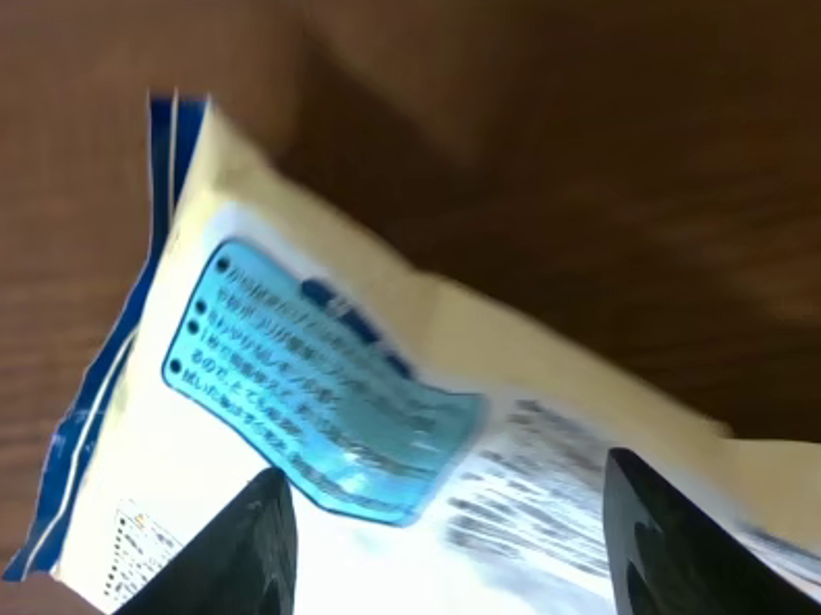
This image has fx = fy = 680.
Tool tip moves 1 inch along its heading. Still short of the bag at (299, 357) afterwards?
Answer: Yes
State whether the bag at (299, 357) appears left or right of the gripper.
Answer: From what I can see, left.
